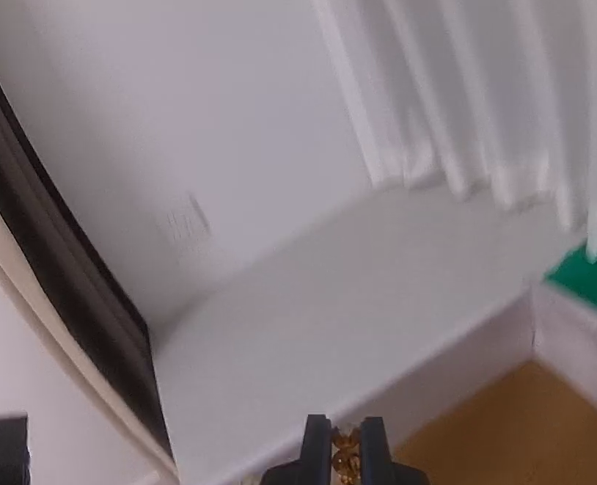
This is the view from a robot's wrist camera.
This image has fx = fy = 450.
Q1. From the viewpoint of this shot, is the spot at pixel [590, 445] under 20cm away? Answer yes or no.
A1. no

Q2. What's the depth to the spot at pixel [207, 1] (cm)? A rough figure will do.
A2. 82cm

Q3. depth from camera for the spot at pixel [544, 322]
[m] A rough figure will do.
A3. 0.40m

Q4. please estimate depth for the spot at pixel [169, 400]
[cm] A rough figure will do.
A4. 70cm

